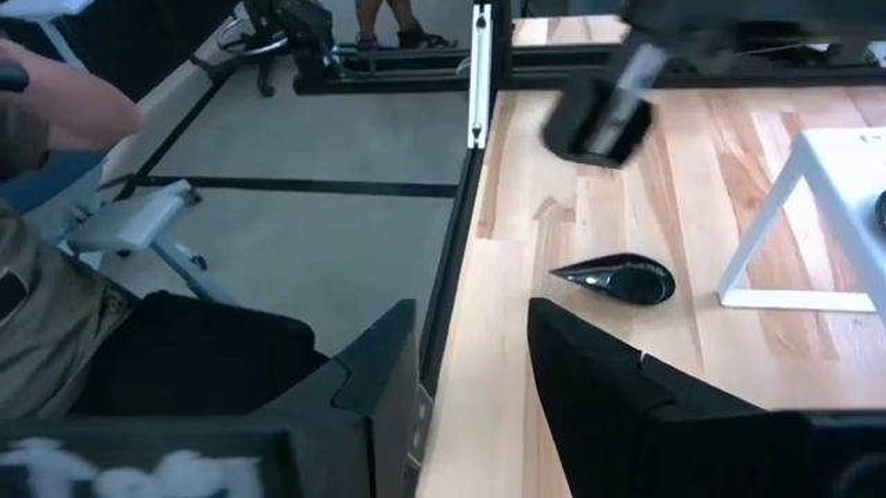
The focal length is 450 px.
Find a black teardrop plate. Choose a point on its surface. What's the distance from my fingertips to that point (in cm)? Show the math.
Where the fingertips would meet: at (485, 323), depth ~ 10.9 cm
Black teardrop plate: at (629, 277), depth ~ 35.1 cm
Forward = object depth - fingertip depth = 35.1 - 10.9 = 24.2 cm
Right of the fingertips ~ 13.5 cm
Down from the fingertips ~ 0.6 cm
Total distance = sqrt(forward**2 + right**2 + down**2) = sqrt(24.2**2 + 13.5**2 + 0.6**2) = 27.7 cm
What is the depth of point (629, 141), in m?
0.206
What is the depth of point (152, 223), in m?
0.612
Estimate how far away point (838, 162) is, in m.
0.216
